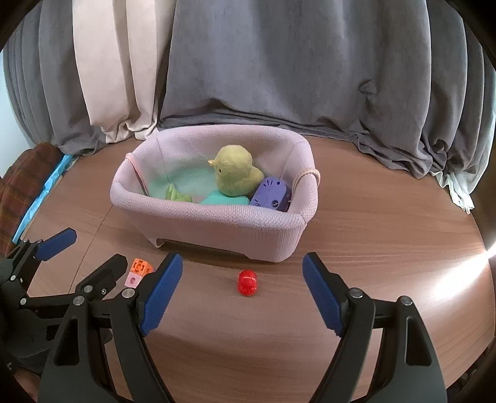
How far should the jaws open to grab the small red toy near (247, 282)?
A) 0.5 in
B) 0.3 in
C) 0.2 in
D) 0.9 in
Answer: D) 0.9 in
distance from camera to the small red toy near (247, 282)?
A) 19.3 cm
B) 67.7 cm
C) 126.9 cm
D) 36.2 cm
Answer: A) 19.3 cm
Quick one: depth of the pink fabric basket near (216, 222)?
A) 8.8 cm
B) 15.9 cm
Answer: B) 15.9 cm
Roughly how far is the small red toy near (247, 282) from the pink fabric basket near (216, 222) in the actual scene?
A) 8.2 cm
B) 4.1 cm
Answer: A) 8.2 cm
